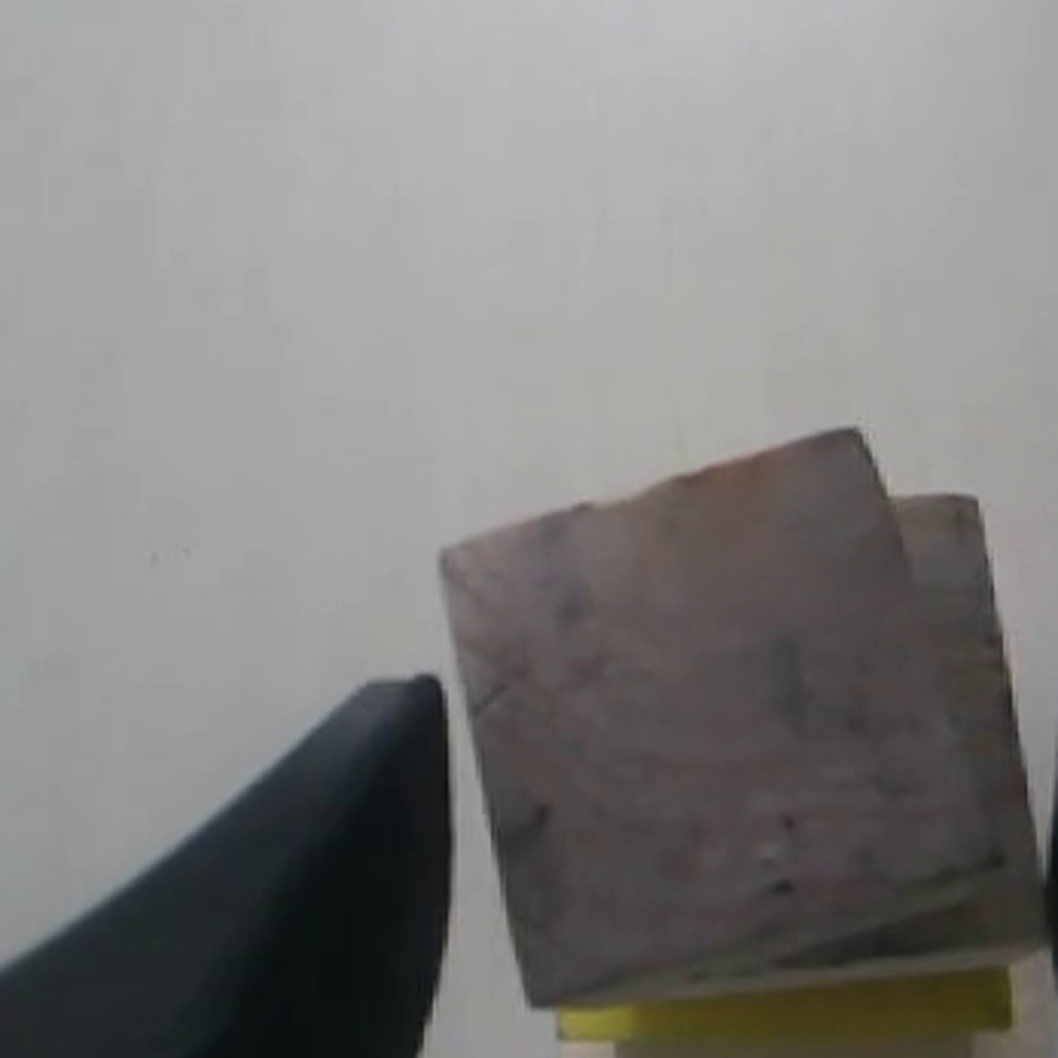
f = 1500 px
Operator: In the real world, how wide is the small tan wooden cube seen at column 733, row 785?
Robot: ~37 millimeters
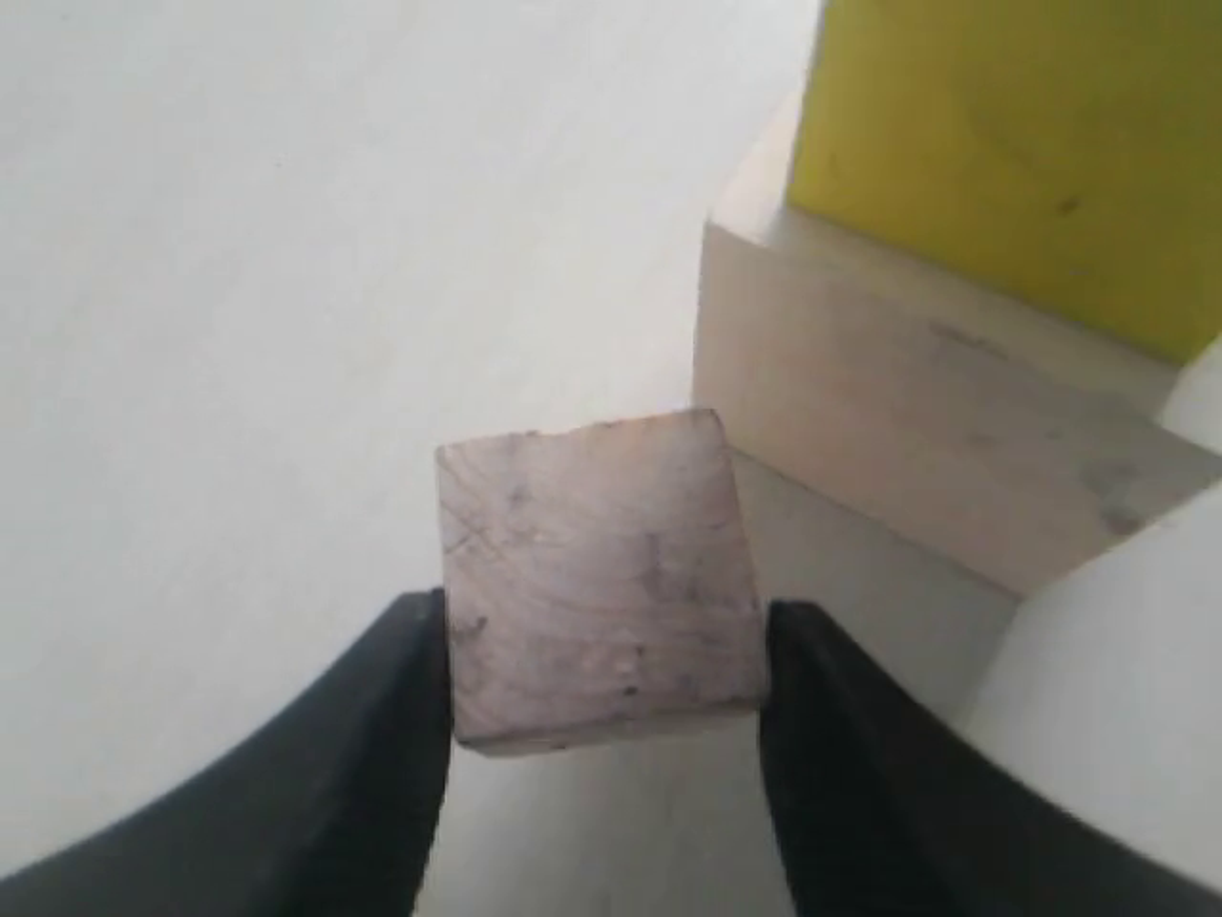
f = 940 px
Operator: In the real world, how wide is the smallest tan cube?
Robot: ~37 millimeters
